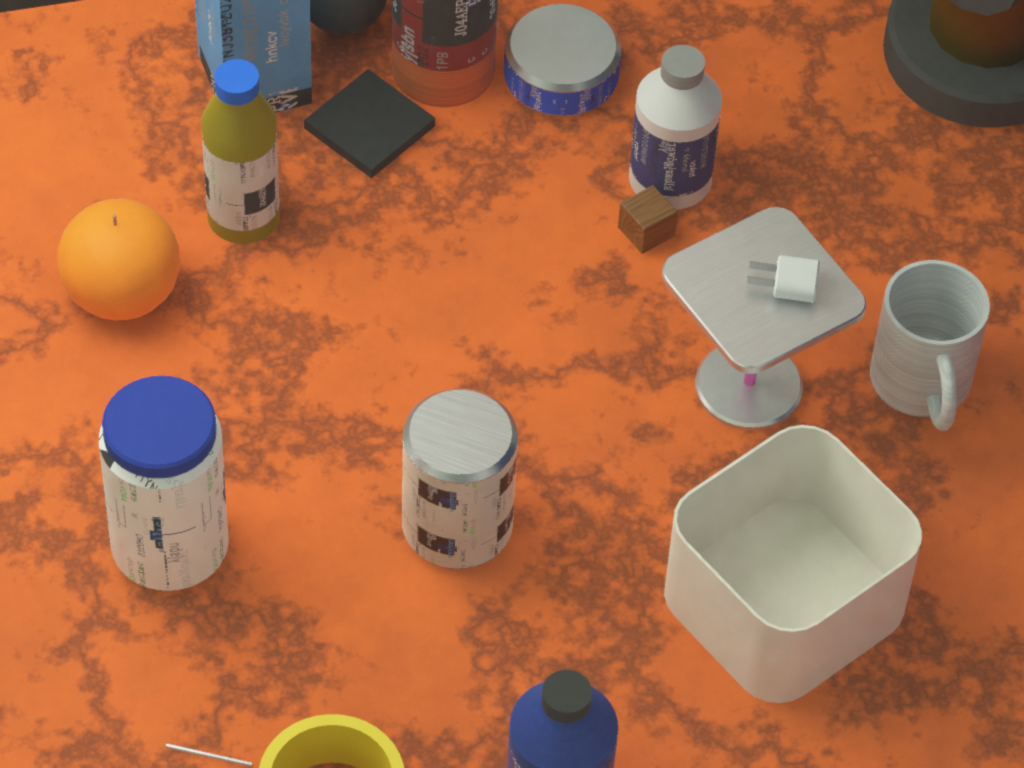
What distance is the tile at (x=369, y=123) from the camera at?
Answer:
249 cm
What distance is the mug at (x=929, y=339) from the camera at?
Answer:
240 cm
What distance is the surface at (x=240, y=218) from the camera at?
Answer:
241 cm
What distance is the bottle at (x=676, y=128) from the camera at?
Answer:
239 cm
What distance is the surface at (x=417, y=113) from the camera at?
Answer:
249 cm
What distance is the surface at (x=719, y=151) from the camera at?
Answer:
250 cm
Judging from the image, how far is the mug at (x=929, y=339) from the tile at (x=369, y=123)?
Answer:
43 cm
